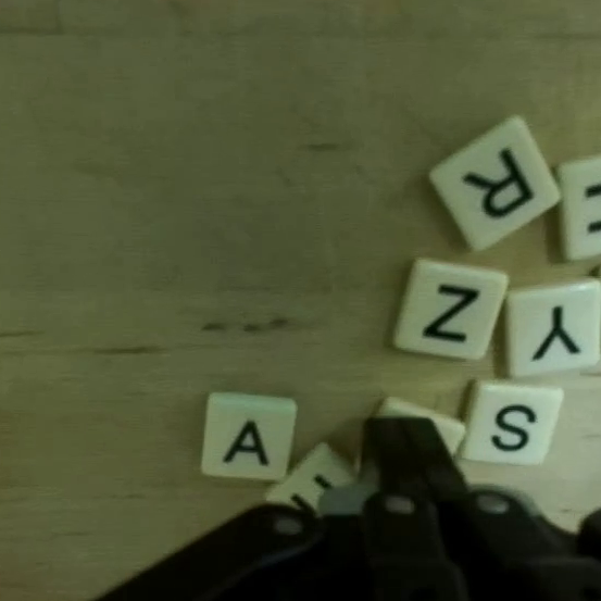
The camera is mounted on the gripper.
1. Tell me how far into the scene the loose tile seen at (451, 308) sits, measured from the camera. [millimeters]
159 mm
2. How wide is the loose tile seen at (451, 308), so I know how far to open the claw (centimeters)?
2.0 cm
